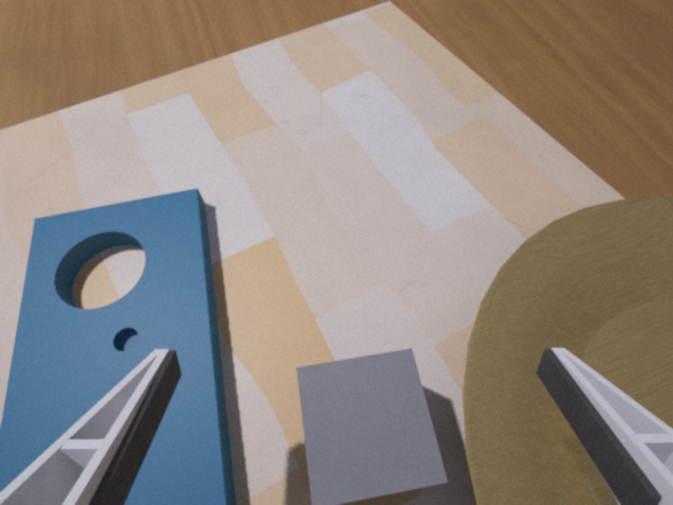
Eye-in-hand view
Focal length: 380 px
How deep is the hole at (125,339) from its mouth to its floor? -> approximately 5 mm
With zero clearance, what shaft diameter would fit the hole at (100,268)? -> approximately 39 mm
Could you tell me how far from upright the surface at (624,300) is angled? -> approximately 70 degrees
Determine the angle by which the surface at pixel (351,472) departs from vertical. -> approximately 90 degrees
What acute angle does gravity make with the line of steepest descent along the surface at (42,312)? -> approximately 90 degrees
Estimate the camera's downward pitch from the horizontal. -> approximately 61 degrees
